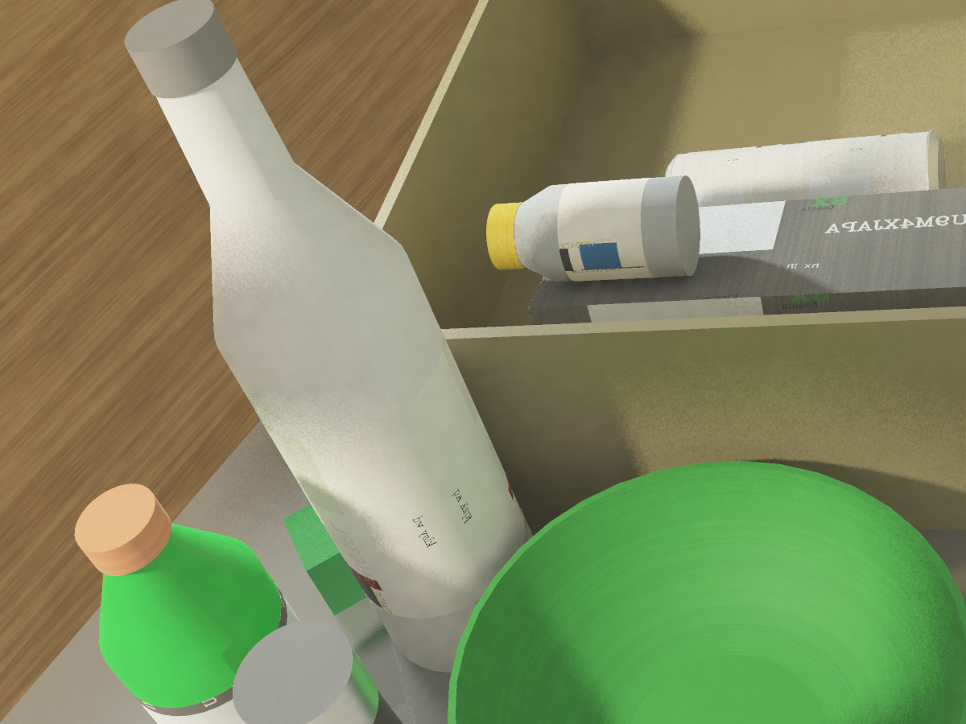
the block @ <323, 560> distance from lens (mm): 624
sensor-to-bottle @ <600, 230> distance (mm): 597
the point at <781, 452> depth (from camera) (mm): 568
